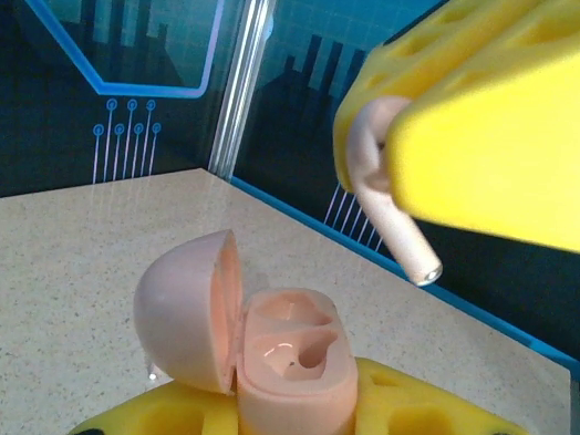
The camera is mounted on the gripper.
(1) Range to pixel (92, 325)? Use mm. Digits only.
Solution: 406
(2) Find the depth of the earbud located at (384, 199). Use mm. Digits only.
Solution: 70
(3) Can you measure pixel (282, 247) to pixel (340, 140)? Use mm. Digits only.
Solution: 590
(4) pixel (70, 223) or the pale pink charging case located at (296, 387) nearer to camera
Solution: pale pink charging case located at (296, 387)
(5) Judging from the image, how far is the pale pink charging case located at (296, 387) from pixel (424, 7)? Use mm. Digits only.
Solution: 703
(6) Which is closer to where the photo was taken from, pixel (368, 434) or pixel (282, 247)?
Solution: pixel (368, 434)
